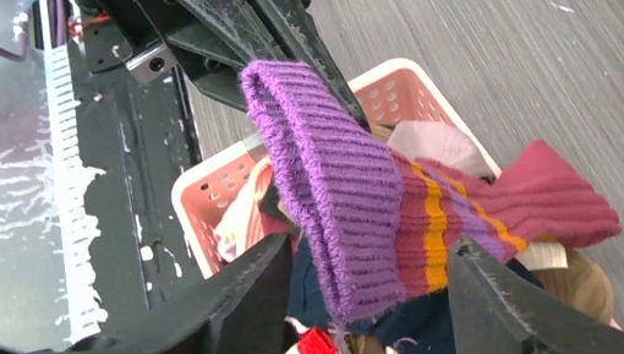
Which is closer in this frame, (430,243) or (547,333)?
(547,333)

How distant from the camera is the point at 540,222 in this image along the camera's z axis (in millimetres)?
262

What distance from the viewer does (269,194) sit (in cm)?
35.5

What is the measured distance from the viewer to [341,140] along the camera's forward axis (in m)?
0.145

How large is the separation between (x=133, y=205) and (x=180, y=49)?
0.327 m

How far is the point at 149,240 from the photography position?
48.0 centimetres

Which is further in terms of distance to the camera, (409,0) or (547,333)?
(409,0)

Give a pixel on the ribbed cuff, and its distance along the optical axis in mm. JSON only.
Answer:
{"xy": [335, 189], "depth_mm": 137}

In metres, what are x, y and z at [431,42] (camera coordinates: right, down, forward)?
(0.117, -0.131, 0.506)

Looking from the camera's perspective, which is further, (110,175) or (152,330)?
(110,175)

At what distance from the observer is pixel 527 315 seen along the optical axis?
0.276 feet

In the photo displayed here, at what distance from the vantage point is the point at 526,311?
0.282 ft

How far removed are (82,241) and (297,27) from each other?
0.398m

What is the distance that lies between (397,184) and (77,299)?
0.398 meters

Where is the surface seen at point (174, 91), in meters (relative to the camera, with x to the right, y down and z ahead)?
(-0.133, -0.084, 0.542)

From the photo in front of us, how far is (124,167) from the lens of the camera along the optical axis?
0.515 m

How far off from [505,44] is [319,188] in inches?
16.44

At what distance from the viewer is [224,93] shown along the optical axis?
0.204 metres
